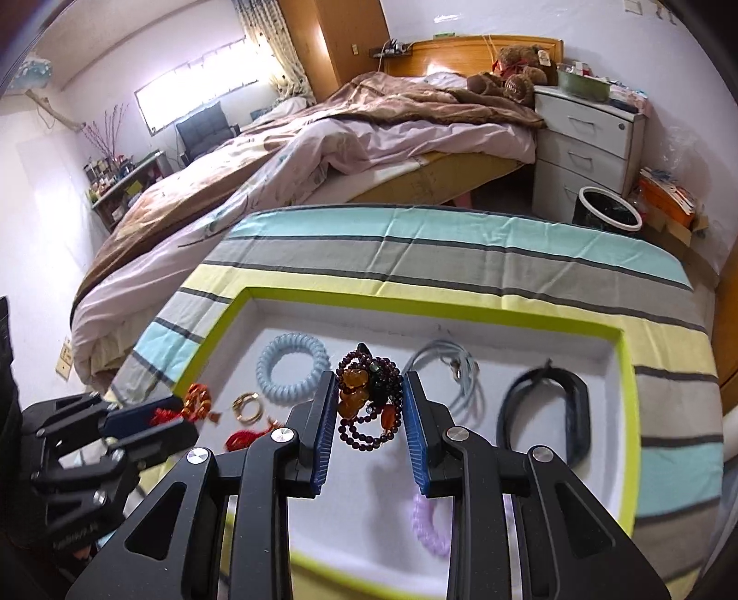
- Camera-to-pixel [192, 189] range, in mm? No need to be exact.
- 877 millimeters.
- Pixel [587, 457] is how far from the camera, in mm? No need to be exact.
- 106 millimeters.
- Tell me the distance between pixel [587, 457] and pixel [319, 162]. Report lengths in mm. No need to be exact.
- 708 millimeters.
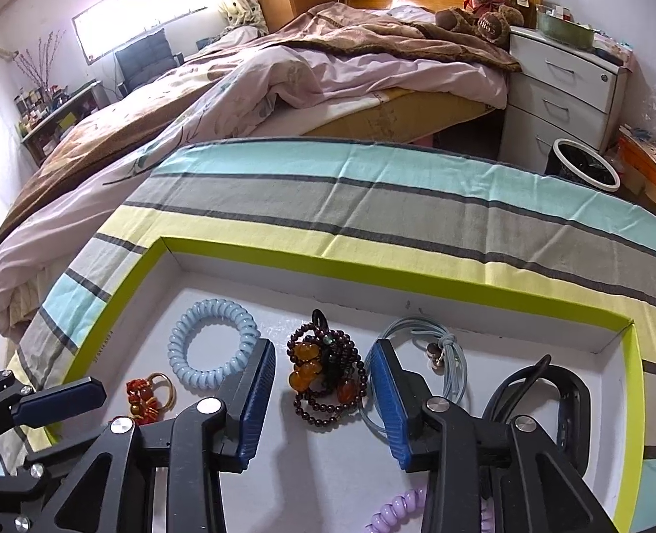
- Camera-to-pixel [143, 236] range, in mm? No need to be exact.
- 233 millimeters.
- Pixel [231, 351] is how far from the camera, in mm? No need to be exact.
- 148 millimeters.
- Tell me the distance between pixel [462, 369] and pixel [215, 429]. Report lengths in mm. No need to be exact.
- 105 millimeters.
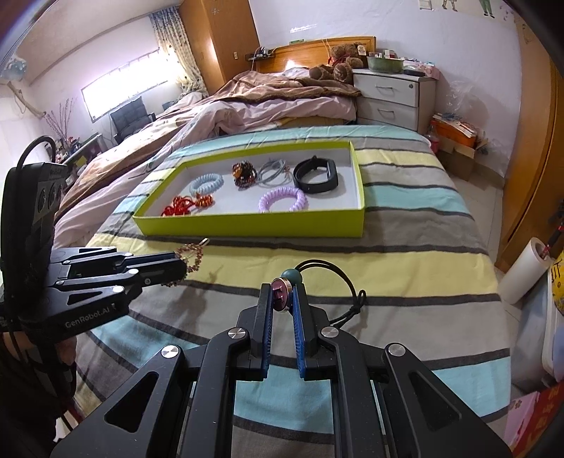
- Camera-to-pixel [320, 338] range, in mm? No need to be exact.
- 73 millimeters.
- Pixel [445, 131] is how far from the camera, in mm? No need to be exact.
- 875 millimeters.
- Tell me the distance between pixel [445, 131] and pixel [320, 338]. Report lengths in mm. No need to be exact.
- 1401 millimeters.
